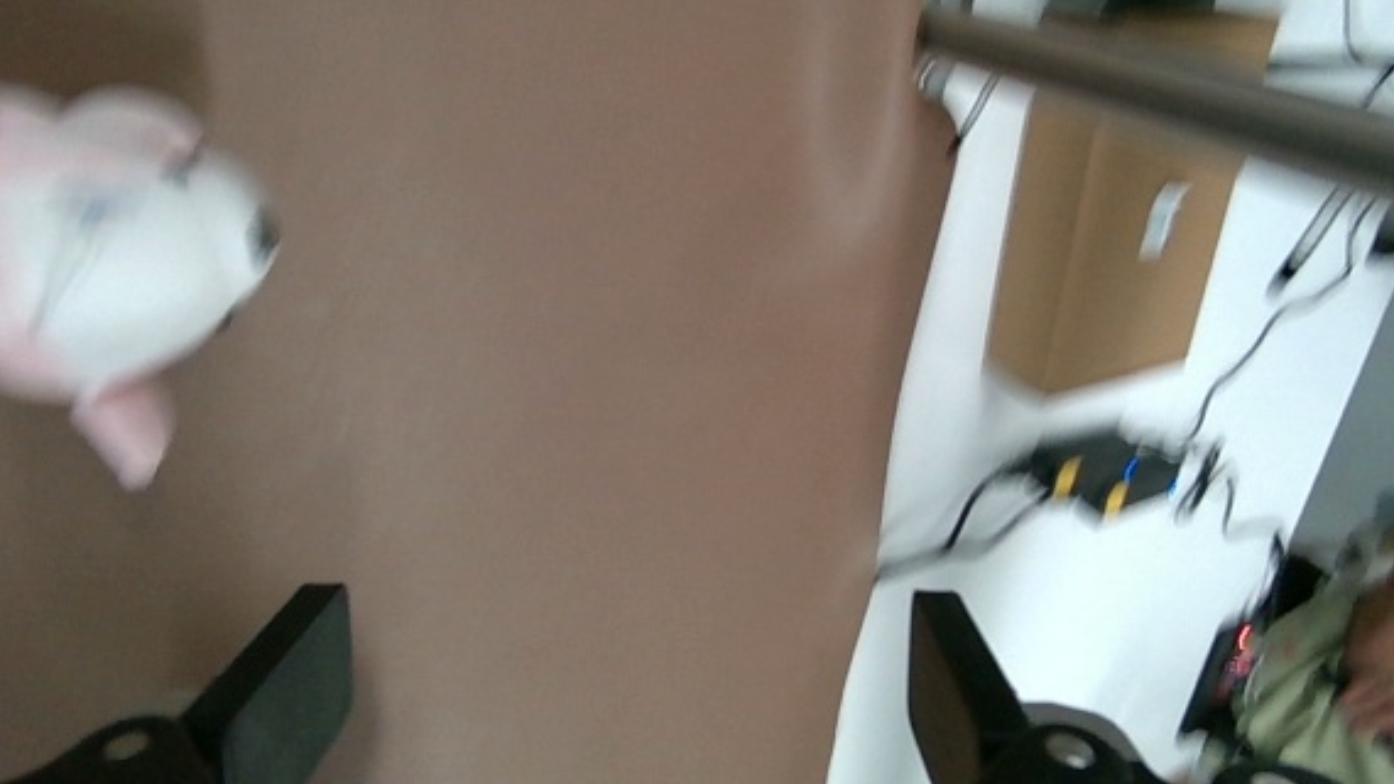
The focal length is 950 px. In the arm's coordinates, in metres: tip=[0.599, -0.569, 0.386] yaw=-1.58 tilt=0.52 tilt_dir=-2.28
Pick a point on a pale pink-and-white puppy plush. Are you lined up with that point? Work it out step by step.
Pale pink-and-white puppy plush: pixel (74, 243)
Where the gripper would land: (371, 140)
Error right in the picture ≈ -0.109 m
Error up in the picture ≈ 0.017 m, after correcting for the viewing angle (in raw pixels, the point is below the landing spot)
Picture right, in the arm's axes = (cos(yaw), sin(yaw)) = (cos(-1.58), sin(-1.58)) = (-0.009, -1.000)
Picture up, in the arm's axes = (-sin(yaw), cos(yaw)) = (1.000, -0.009)
Move = error right · picture right + error up · picture up = -0.109 · (-0.009, -1.000) + 0.017 · (1.000, -0.009) = (0.018, 0.109) m
Target = tip + move = (0.599, -0.569) + (0.018, 0.109) = (0.617, -0.460) m
Length of the move = √(0.018² + 0.109²) = 0.110 m
Lined up (within 0.02 m)? 0.110 ≥ 0.02, so no
